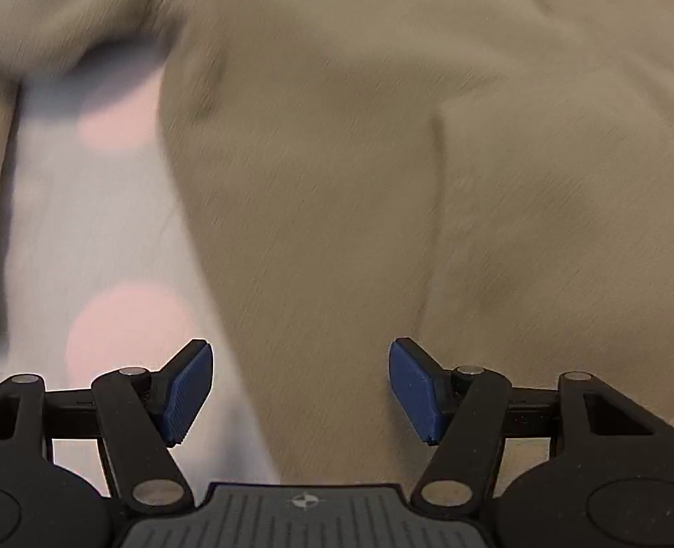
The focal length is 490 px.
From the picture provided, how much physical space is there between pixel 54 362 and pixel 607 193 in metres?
0.28

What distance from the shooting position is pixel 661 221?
0.20 meters

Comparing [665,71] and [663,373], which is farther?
[665,71]

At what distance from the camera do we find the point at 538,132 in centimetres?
22.1

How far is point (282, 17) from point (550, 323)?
0.22 metres

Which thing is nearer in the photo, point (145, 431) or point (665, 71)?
point (145, 431)

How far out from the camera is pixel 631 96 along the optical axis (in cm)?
23.5

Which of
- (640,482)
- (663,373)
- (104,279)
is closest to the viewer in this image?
(640,482)

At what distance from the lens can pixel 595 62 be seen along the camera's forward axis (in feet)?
0.82

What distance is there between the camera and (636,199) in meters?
0.21

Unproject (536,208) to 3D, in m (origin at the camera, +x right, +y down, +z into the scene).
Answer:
(0.090, -0.028, 0.206)

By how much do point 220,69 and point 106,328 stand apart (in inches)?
6.06

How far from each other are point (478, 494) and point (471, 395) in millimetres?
33

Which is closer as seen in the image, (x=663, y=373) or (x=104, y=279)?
(x=663, y=373)

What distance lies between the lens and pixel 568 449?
0.07 m

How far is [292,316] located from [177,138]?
0.11 m

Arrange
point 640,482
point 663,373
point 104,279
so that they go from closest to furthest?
1. point 640,482
2. point 663,373
3. point 104,279

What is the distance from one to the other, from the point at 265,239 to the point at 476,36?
0.566 feet

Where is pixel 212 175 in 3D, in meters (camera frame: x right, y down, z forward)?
(-0.063, -0.049, 0.239)

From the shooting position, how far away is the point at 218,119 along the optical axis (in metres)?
0.25

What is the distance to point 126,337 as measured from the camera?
0.732ft

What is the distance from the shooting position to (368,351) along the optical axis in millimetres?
214

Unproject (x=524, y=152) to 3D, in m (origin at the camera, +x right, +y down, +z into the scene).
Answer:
(0.090, -0.056, 0.217)
